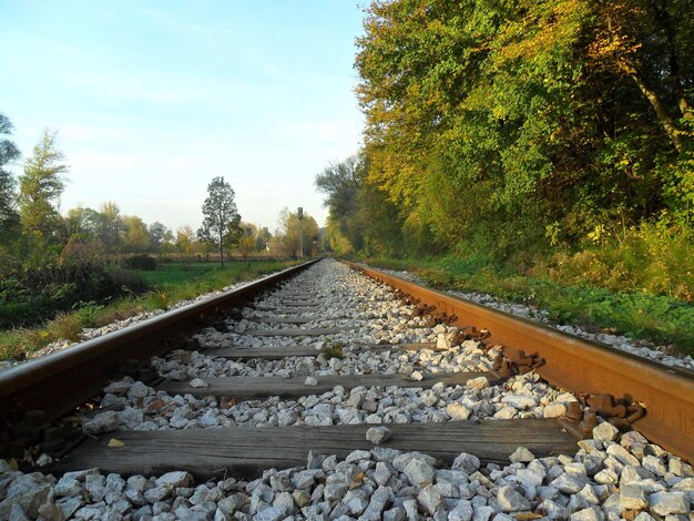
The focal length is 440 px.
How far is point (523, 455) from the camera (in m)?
1.546
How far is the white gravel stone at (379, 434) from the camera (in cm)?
168.6
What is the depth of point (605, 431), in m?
1.654
